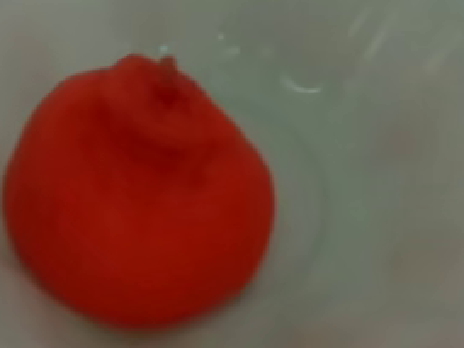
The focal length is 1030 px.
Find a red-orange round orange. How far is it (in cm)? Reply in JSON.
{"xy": [140, 194], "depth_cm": 30.6}
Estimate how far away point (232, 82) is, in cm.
40.9
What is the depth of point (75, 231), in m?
0.306
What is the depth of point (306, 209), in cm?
37.6
